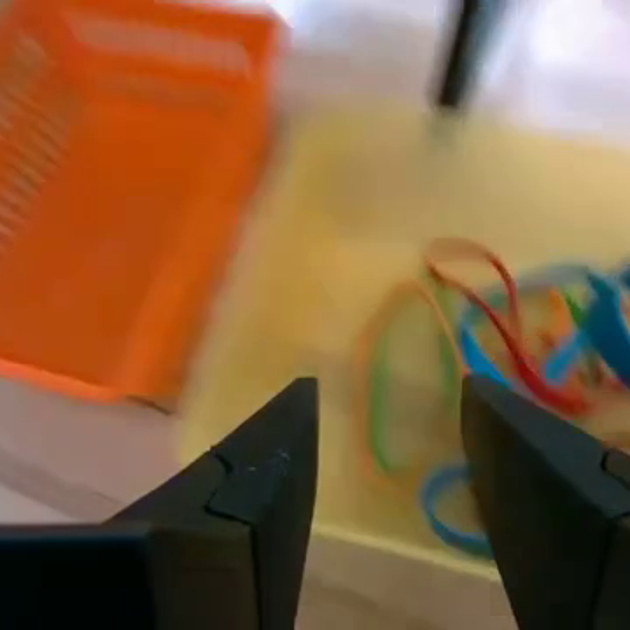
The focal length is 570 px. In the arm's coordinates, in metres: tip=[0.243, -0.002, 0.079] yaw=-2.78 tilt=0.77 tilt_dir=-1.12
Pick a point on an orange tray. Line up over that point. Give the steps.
Orange tray: at (25, 259)
Spot straight below the gripper: (400, 476)
Error right in the image ≈ -0.150 m
Error up in the image ≈ 0.086 m
Image right, in the arm's axes = (cos(yaw), sin(yaw)) = (cos(-2.78), sin(-2.78)) = (-0.935, -0.354)
Image up, in the arm's axes = (-sin(yaw), cos(yaw)) = (0.354, -0.935)
Move = error right * image right + error up * image up = -0.150 * (-0.935, -0.354) + 0.086 * (0.354, -0.935) = (0.171, -0.027) m
Goal = tip + move = (0.243, -0.002) + (0.171, -0.027) = (0.414, -0.029) m
Length of the move = sqrt(0.171^2 + (-0.027)^2) = 0.173 m
Lined up before the move (within 0.02 m)? 0.173 >= 0.02, so no
